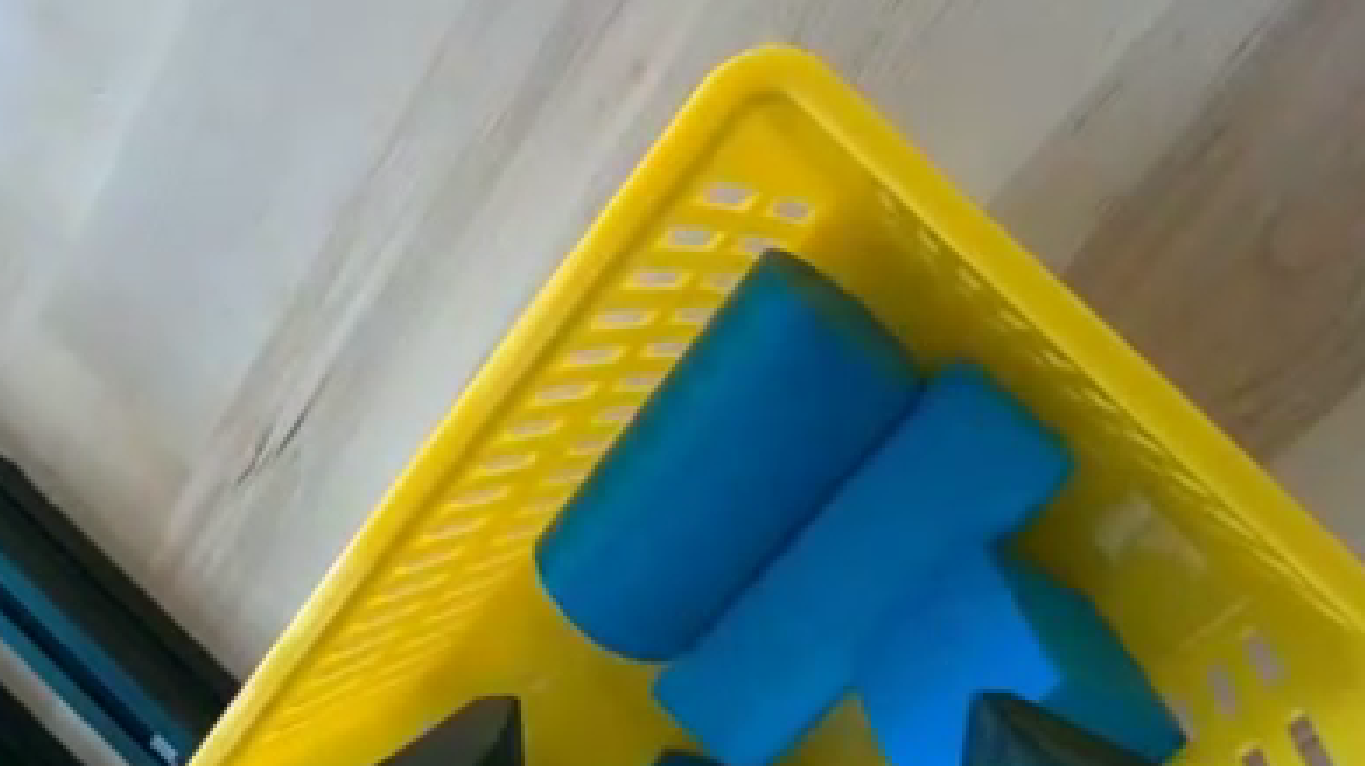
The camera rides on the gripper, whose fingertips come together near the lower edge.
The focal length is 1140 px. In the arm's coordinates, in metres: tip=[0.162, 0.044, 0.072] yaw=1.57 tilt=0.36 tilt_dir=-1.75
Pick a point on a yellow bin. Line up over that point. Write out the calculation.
Yellow bin: at (481, 659)
Spot straight below the gripper: (881, 564)
Gap right in the image ≈ -0.081 m
Gap up in the image ≈ -0.034 m
Image right, in the arm's axes = (cos(yaw), sin(yaw)) = (cos(1.57), sin(1.57)) = (0.001, 1.000)
Image up, in the arm's axes = (-sin(yaw), cos(yaw)) = (-1.000, 0.001)
Move = gap right * image right + gap up * image up = -0.081 * (0.001, 1.000) + (-0.034) * (-1.000, 0.001) = (0.034, -0.081) m
New position = tip + move = (0.162, 0.044) + (0.034, -0.081) = (0.196, -0.037) m
Distance to move = sqrt(0.034^2 + (-0.081)^2) = 0.088 m
Lined up already (within 0.02 m)? 0.088 >= 0.02, so no
